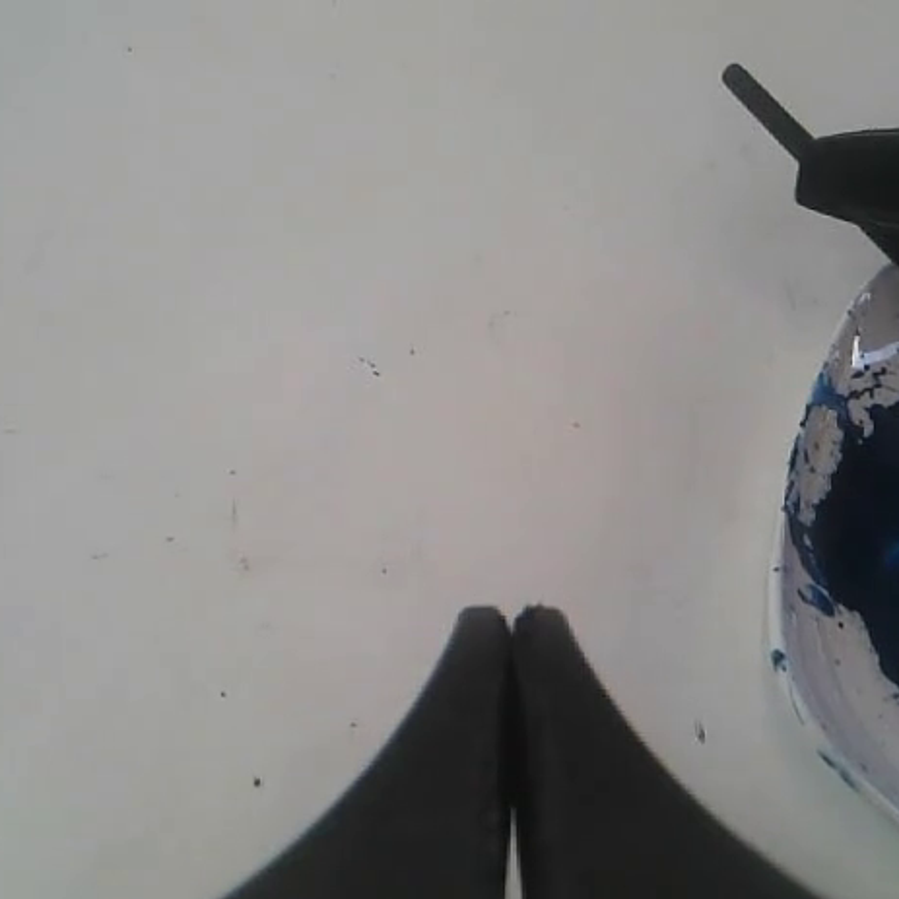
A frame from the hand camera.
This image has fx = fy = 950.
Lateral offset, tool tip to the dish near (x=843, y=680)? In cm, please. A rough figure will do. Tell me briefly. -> 9 cm to the right, more or less.
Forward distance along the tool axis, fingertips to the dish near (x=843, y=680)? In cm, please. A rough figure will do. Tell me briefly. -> 12 cm more.
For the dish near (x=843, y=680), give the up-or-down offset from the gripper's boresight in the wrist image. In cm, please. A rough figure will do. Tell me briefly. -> Should be 9 cm down.
